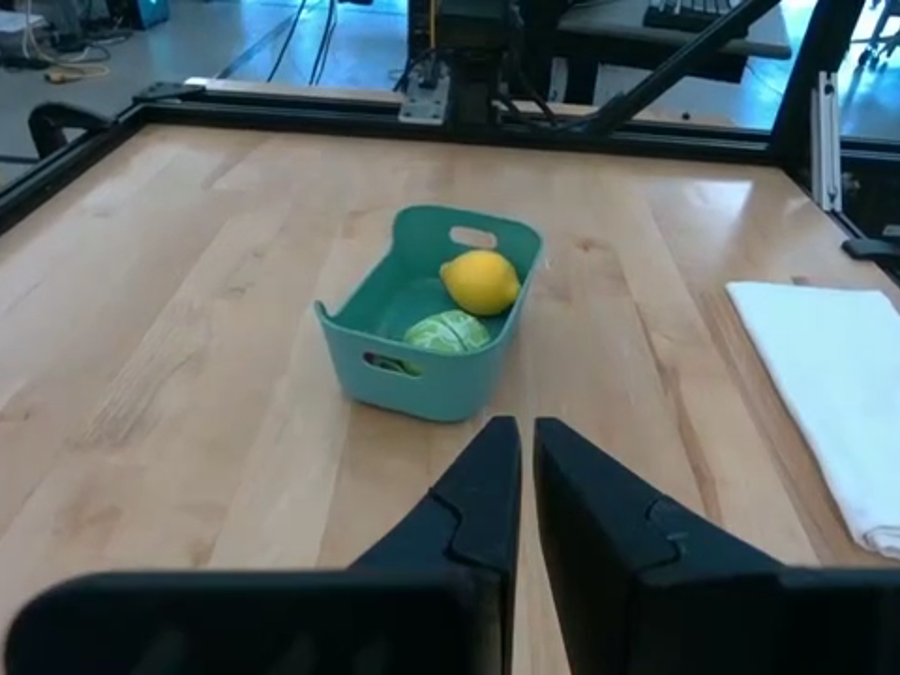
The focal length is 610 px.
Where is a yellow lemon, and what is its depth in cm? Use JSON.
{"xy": [480, 280], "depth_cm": 38.7}
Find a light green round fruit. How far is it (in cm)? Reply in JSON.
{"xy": [447, 334], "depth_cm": 33.0}
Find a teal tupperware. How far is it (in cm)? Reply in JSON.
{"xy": [422, 383], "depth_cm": 31.0}
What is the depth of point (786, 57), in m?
0.846
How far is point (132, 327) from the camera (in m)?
0.381
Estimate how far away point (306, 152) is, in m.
0.620
